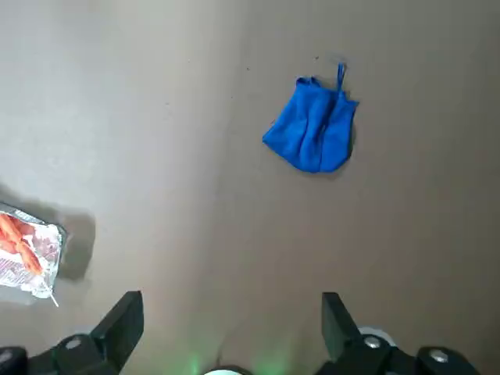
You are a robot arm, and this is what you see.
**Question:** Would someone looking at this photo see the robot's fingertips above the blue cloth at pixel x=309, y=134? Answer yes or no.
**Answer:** No.

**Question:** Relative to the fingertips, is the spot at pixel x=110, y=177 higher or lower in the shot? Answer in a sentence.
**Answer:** In the shot, the spot at pixel x=110, y=177 appears higher than the fingertips.

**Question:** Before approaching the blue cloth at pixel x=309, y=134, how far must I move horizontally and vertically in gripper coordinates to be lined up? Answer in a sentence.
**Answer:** It's 4.4 inches right and 4.2 inches up in the gripper's frame.

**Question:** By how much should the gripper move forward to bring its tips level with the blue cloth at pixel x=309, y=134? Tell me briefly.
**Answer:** Approx. 15.7 inches.

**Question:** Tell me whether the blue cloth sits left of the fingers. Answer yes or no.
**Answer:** no

